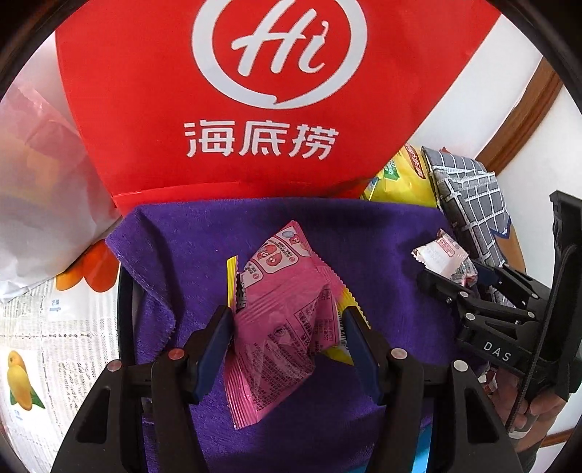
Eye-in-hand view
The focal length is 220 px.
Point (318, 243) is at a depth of 0.20 meters.
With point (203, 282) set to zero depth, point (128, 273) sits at -0.03 meters.
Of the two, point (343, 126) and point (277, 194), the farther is point (277, 194).
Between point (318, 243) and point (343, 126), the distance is 0.10 meters.
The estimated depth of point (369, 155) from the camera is 0.15 meters.
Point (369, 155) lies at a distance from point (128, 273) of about 0.19 meters.
